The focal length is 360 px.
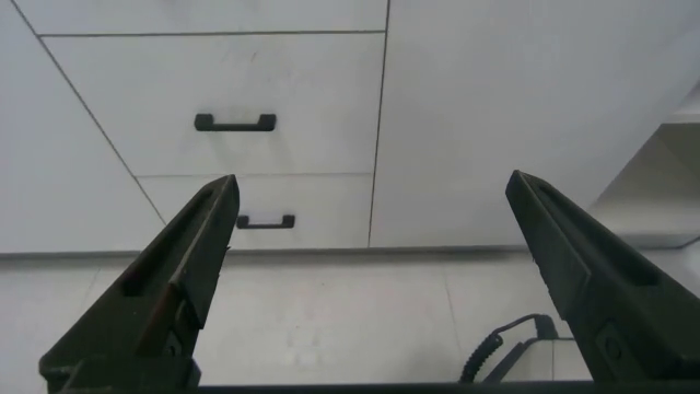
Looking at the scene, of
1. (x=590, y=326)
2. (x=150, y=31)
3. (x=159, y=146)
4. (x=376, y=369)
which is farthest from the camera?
(x=376, y=369)

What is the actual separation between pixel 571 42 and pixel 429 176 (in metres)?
0.253

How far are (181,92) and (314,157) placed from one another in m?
0.194

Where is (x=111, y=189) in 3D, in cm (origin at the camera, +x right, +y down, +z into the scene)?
(-38.6, -1.9, 58.6)

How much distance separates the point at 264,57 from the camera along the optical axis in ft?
1.364

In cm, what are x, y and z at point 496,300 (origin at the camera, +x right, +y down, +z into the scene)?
(32.3, 21.4, 77.5)

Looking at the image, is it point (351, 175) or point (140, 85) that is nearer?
point (140, 85)

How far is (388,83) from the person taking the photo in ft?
1.459

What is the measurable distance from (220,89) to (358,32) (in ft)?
0.602

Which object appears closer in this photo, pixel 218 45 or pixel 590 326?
pixel 590 326

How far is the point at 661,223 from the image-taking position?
2.457 ft

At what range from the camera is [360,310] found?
2.492 feet

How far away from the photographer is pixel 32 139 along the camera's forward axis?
504mm

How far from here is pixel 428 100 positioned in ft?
1.517

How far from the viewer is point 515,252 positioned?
0.846 m

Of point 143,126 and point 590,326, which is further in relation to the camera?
point 143,126

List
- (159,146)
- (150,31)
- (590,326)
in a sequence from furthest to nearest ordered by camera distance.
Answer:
1. (159,146)
2. (150,31)
3. (590,326)

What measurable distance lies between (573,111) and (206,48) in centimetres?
47.3

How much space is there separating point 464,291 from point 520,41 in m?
0.543

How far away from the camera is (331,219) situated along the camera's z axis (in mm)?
653

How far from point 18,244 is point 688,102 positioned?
1.167m

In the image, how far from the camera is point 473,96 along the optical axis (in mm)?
460

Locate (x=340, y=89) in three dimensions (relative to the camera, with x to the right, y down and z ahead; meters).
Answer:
(-0.008, -0.141, 0.449)
